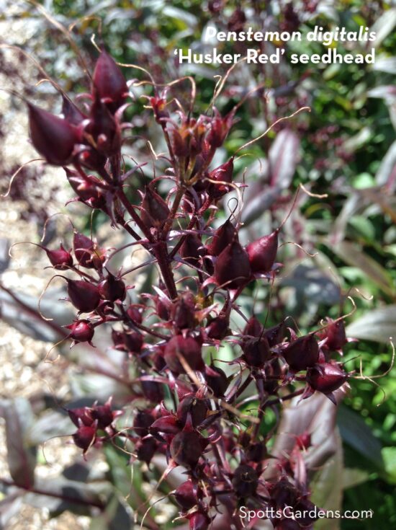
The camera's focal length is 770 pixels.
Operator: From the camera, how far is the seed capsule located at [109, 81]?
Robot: Around 15.1 cm.
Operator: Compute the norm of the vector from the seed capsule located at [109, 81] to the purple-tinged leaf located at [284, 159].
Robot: Around 19.9 cm.
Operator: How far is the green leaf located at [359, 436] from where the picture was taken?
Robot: Around 26.8 cm.
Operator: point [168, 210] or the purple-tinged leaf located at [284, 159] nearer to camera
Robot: Point [168, 210].
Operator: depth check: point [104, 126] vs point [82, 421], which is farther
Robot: Point [82, 421].
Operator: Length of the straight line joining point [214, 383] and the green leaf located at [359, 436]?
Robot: Around 11.9 cm.
